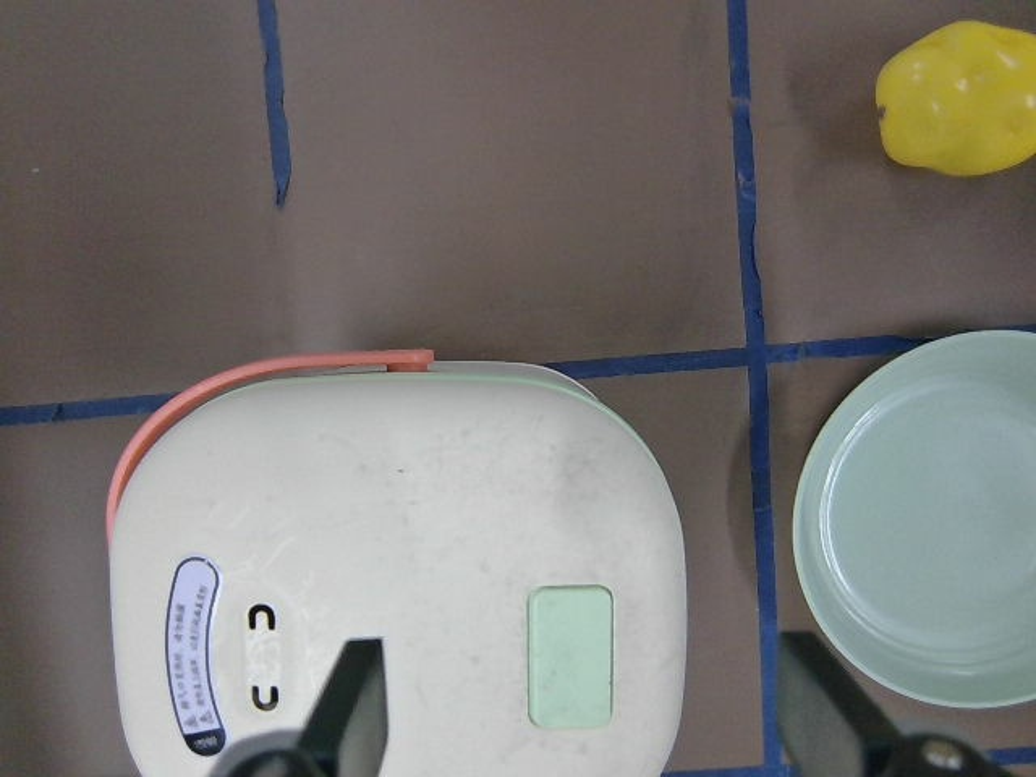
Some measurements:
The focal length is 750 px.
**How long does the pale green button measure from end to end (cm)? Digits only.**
4.5

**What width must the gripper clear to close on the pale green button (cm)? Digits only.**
2.6

